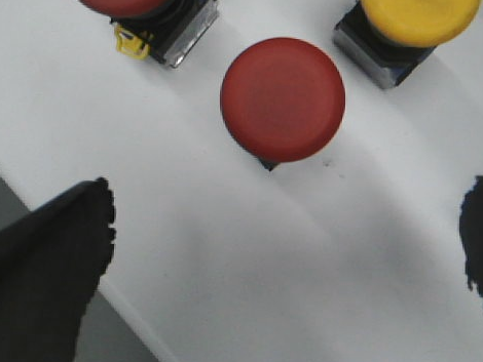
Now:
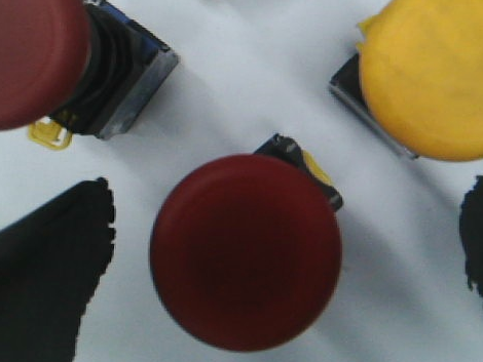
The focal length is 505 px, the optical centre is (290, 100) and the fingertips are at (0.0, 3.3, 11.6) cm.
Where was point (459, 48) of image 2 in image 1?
out of view
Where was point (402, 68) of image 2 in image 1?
out of view
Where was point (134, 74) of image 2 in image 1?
[192, 12]
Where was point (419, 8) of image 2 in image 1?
out of view
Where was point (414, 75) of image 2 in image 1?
out of view
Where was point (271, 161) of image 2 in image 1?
[302, 42]
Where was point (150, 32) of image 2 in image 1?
out of view
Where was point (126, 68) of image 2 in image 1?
[189, 5]
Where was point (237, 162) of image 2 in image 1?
[280, 40]
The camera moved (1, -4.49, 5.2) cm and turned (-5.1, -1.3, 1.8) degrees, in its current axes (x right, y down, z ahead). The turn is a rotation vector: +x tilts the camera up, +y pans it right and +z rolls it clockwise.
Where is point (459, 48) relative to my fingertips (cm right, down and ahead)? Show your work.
Same point in image 1: out of view, so can't triangulate
Depth by eye ≈ 10.1 cm
Right of the camera = (x − centre x) × depth ÷ focal length = (459 − 290) × 10.1 ÷ 505 = 3.4 cm
Down from the camera = (y − centre y) × depth ÷ focal length = (48 − 100) × 10.1 ÷ 505 = -1.0 cm
Offset = (right, down, depth) − fingertips = (3.4, -1.0, 10.1) − (0.0, 3.3, 11.6) = (3.4, -4.3, -1.5) cm
Between the fingers? no
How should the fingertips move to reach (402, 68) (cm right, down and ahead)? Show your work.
Same point in image 1: out of view, so can't triangulate
Depth by eye ≈ 10.1 cm
Right of the camera = (x − centre x) × depth ÷ focal length = (402 − 290) × 10.1 ÷ 505 = 2.2 cm
Down from the camera = (y − centre y) × depth ÷ focal length = (68 − 100) × 10.1 ÷ 505 = -0.6 cm
Offset = (right, down, depth) − fingertips = (2.2, -0.6, 10.1) − (0.0, 3.3, 11.6) = (2.2, -3.9, -1.5) cm
Between the fingers? no
